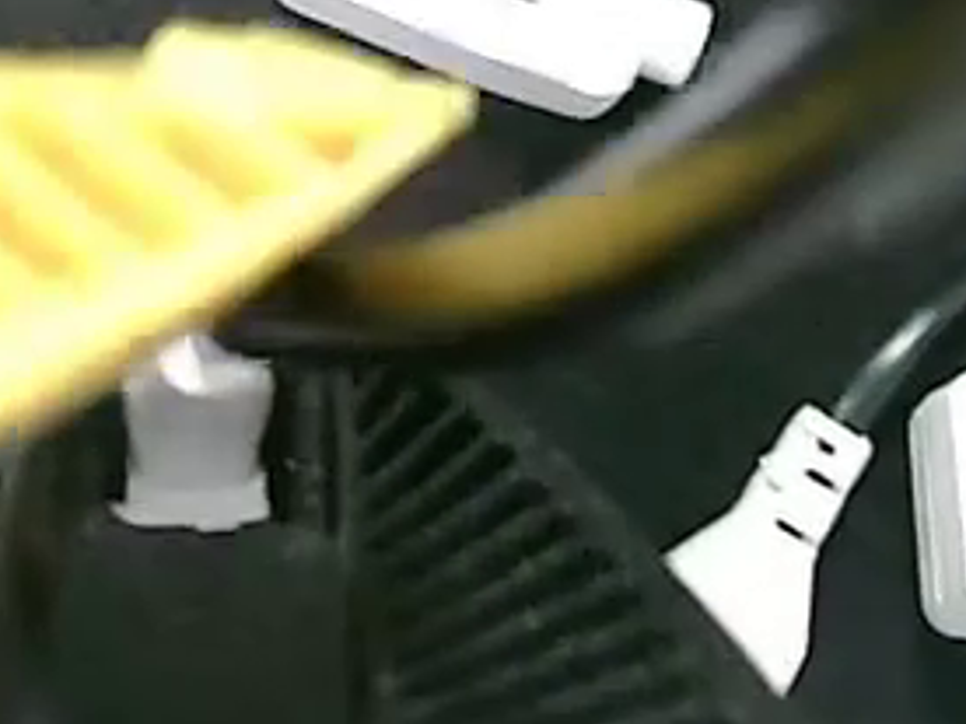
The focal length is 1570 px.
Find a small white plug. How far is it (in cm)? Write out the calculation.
Pixel: (197, 442)
Edge pixels: (128, 429), (264, 437)
Apparent size = sqrt((264 - 128)^2 + (437 - 429)^2) = 136 px
True size: about 1.1 cm
Depth = focal length * true size / apparent size = 1570 * 1.1 / 136 = 12.7 cm
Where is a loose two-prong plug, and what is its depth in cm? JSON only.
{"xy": [754, 554], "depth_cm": 19.5}
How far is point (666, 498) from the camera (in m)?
0.199
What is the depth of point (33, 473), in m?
0.111
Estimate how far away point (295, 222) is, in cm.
7.5
